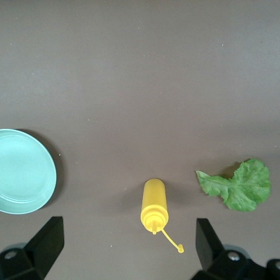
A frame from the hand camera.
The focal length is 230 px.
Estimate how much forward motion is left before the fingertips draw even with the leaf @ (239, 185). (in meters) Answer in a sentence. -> The gripper's remaining advance to be level with the leaf @ (239, 185) is 0.323 meters.
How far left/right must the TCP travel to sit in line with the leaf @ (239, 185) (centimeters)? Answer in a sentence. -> Lining my fingers up with the leaf @ (239, 185) takes a sideways move of 21.8 centimeters right.
